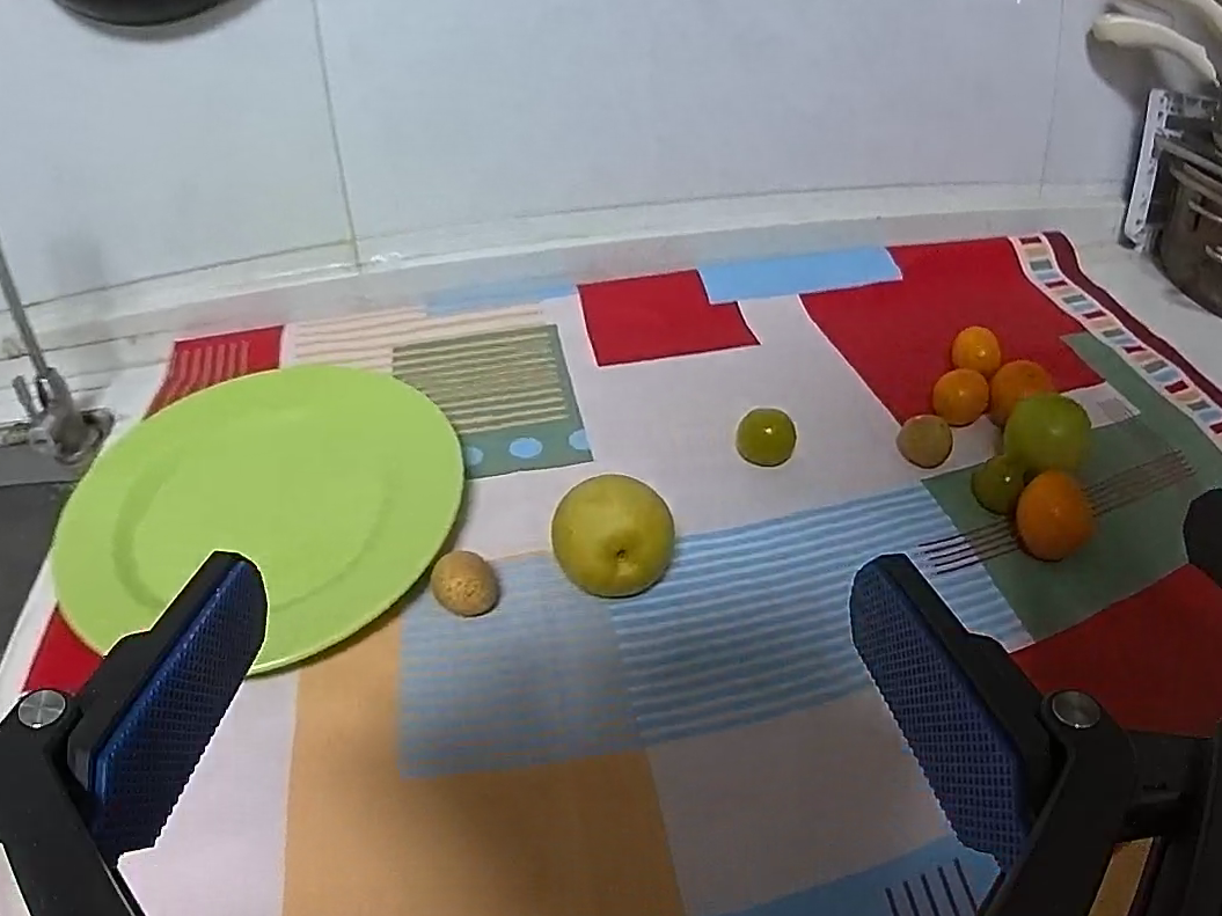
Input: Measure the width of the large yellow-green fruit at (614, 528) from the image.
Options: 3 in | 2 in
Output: 2 in
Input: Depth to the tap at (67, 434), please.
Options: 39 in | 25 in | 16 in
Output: 16 in
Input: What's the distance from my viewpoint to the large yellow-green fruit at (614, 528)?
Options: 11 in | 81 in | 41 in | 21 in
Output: 11 in
